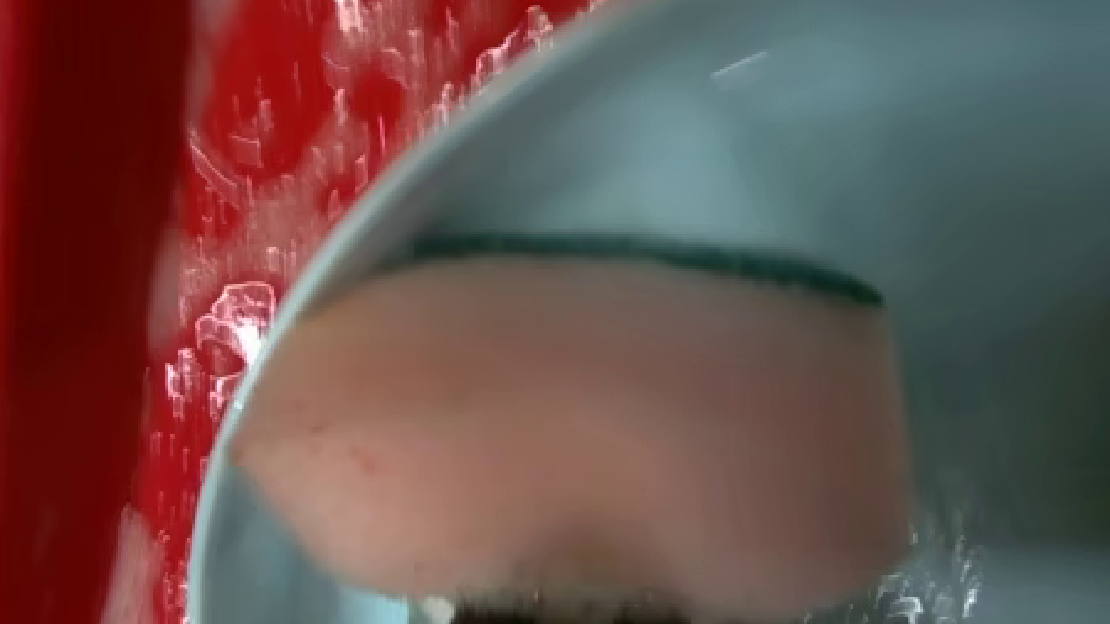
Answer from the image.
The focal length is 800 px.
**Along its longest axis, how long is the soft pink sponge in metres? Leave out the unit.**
0.074

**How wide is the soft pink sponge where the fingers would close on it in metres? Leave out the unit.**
0.033

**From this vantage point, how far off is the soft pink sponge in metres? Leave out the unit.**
0.080

